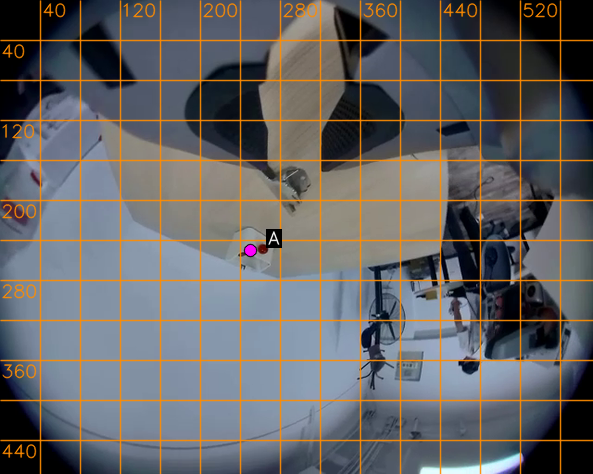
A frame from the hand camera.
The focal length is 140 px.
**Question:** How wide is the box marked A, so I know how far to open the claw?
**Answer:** About 14.4 centimetres

